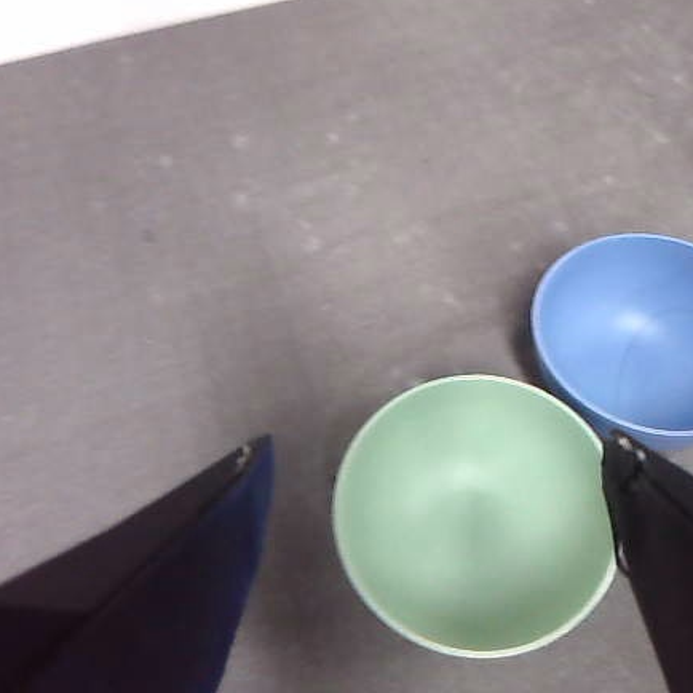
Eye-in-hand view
### How far is it, along the gripper's heading, from the fingertips to the green bowl seen at (471, 526)? [millimetres]
252

### You're trying to reach the green bowl seen at (471, 526). Move left or right?
right

### Measure how far the blue bowl seen at (660, 340) is from the gripper's fingertips. [millimetres]
404

### camera image wise should i go up or down to be aiming at the green bowl seen at (471, 526)
down

